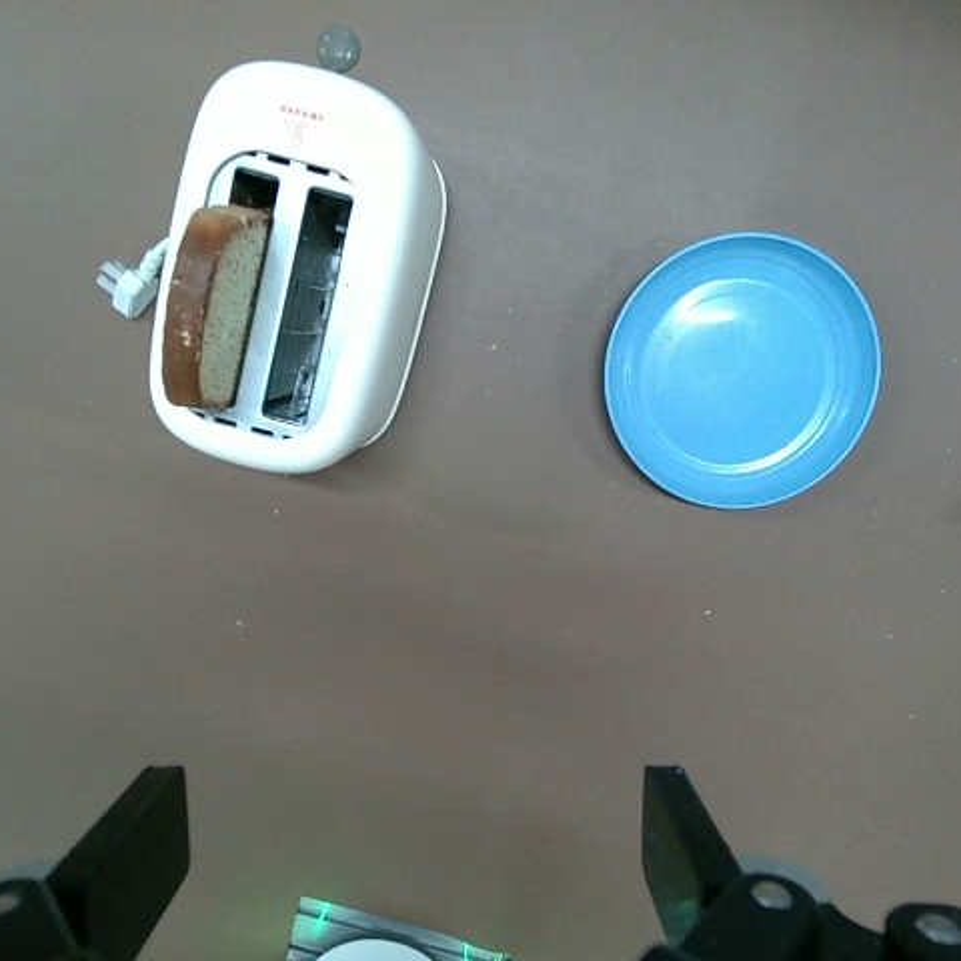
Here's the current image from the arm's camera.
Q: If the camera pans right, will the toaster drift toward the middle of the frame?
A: no
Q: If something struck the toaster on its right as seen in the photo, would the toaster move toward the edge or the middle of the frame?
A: the edge
